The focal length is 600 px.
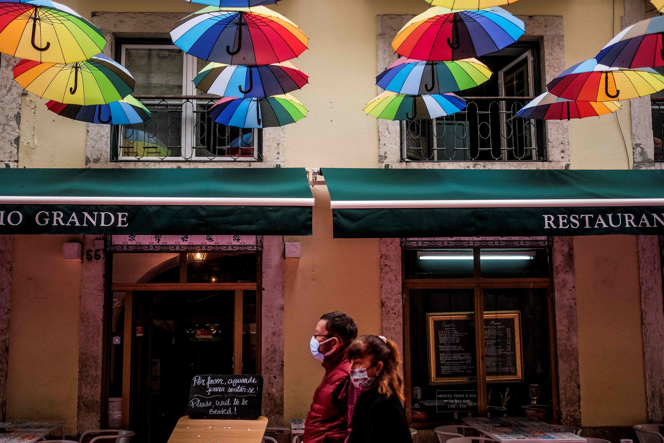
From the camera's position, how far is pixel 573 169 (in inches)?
266

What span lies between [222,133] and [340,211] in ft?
8.18

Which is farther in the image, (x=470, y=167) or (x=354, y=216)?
(x=470, y=167)

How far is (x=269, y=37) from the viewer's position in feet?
14.8

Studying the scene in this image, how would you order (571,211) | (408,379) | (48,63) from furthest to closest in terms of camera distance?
(408,379) > (571,211) > (48,63)

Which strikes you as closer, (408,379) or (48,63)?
(48,63)

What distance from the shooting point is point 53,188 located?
5.58m

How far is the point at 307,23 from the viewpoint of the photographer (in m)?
7.09

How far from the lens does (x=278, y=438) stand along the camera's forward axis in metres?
6.32

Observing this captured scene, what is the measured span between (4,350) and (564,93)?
606 cm

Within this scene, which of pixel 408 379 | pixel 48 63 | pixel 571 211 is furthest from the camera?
pixel 408 379

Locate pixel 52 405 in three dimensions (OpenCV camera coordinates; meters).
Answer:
(-2.94, 1.93, 6.28)

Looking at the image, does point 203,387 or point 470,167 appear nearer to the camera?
point 203,387

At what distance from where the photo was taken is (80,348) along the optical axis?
6.33 meters

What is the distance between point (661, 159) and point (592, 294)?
1941 millimetres

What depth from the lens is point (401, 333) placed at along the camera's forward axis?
6.61 meters

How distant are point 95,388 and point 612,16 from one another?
288 inches

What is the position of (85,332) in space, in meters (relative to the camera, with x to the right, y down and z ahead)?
(-2.63, 1.18, 6.37)

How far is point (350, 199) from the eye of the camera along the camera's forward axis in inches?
211

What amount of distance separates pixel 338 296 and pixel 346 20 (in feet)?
10.6

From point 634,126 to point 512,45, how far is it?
1.74 meters

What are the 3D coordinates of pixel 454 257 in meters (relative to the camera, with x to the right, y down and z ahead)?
(1.39, 0.40, 6.84)

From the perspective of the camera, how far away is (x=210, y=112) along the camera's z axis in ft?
19.7
